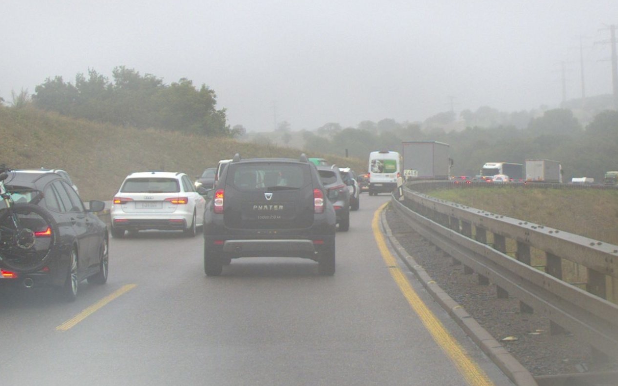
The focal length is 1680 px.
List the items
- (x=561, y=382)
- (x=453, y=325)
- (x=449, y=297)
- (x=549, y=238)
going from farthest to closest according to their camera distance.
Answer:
(x=449, y=297)
(x=453, y=325)
(x=549, y=238)
(x=561, y=382)

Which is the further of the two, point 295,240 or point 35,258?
point 295,240

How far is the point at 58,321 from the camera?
55.6 ft

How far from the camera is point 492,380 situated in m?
11.9

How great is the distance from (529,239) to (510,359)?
10.5ft

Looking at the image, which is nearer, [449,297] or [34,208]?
[34,208]

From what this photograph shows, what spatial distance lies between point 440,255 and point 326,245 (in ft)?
17.0

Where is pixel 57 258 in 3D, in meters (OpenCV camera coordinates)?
(-2.51, 0.65, 16.78)

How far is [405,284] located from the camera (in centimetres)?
2168

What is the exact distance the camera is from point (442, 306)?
17764 millimetres

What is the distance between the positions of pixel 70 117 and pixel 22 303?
1892mm

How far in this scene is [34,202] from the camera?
1676 centimetres

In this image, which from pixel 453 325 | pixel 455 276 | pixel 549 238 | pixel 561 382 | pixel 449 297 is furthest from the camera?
pixel 455 276

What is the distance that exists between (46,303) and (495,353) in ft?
17.4

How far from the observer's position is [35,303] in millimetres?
16765

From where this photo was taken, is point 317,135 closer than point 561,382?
No

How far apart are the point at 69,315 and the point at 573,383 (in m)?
6.89

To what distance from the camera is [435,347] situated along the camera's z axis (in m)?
14.0

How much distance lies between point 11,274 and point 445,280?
641 centimetres

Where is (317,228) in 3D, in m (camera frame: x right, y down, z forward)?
(0.11, 0.46, 22.09)

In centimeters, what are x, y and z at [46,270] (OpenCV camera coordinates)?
(-269, 79, 1720)

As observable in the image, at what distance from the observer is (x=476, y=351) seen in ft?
44.5

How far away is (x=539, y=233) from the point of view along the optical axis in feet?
49.2
